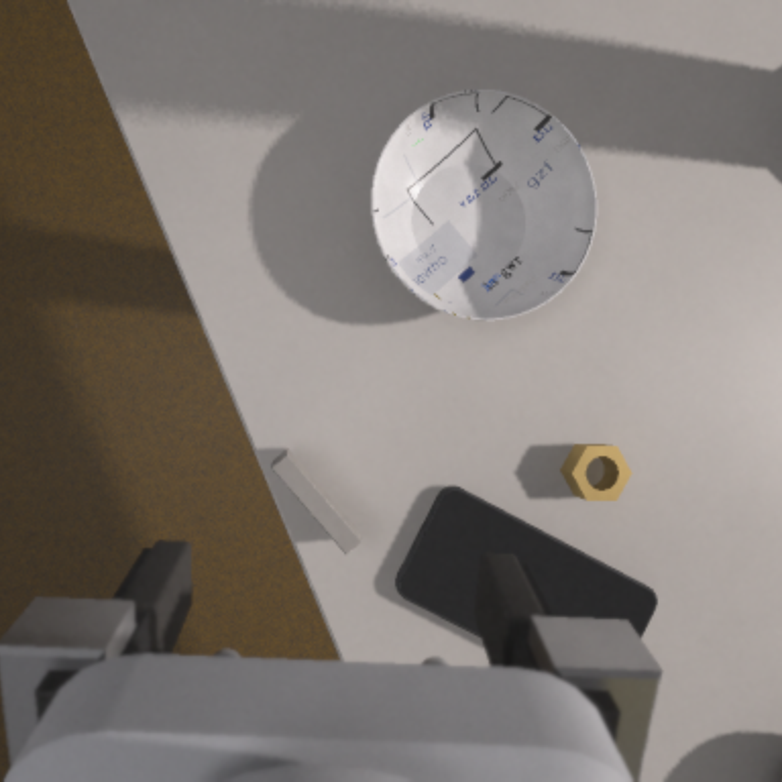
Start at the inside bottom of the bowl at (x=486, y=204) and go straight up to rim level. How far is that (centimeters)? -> 3.3 centimetres
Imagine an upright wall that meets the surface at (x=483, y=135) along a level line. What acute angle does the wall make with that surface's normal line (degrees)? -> 40°
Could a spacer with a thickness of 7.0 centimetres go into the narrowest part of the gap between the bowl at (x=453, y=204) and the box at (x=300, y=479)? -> yes
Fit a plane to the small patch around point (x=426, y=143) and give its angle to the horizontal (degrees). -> 42°
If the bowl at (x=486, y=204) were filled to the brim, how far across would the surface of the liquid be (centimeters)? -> 12.5 centimetres
